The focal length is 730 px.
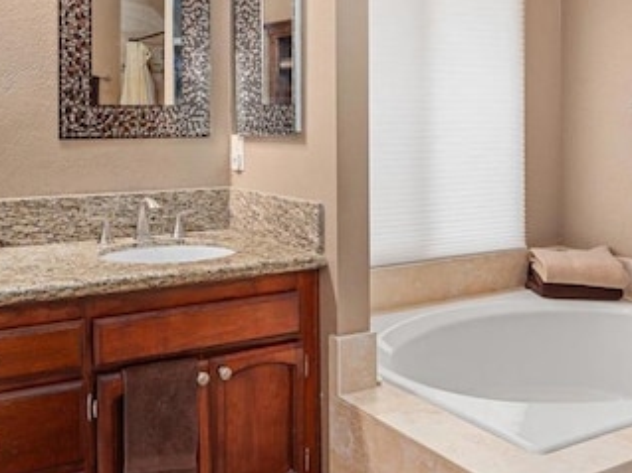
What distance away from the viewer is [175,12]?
260cm

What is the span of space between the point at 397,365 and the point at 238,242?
0.76 m

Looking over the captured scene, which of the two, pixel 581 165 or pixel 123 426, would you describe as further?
pixel 581 165

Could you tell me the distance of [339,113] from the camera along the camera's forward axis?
2261mm

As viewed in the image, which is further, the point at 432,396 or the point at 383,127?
the point at 383,127

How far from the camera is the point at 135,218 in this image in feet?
8.46

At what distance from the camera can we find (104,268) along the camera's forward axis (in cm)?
203

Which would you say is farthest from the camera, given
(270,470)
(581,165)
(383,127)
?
(581,165)

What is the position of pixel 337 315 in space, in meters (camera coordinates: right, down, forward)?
(0.06, 0.24, 2.32)

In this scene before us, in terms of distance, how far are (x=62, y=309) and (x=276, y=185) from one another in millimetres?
962

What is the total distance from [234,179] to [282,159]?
1.12 ft

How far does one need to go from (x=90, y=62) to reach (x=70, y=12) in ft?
0.59

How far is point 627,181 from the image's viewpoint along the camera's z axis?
11.7ft

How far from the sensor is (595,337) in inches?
130

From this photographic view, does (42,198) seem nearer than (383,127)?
Yes

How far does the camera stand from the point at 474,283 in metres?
3.51

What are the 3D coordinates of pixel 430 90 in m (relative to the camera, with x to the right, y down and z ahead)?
(0.49, -0.65, 3.30)

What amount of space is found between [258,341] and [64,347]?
606mm

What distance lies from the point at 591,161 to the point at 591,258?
50 cm

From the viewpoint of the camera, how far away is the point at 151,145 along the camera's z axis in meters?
2.62

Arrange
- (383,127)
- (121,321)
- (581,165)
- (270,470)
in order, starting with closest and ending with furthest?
(121,321) → (270,470) → (383,127) → (581,165)

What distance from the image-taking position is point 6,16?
7.43ft

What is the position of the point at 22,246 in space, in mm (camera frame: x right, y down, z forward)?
(-981, 36, 2328)
